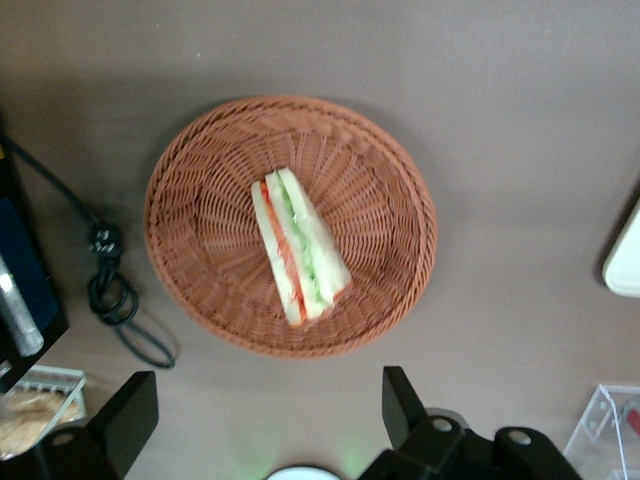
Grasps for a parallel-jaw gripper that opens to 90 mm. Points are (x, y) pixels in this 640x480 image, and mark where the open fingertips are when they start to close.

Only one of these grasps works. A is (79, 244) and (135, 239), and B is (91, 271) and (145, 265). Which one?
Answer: A

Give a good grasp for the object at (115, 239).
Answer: [[77, 240], [135, 246]]

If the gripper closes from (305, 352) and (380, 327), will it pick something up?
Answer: No

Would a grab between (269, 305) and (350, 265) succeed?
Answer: Yes

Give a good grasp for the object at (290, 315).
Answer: [[286, 322], [360, 279]]

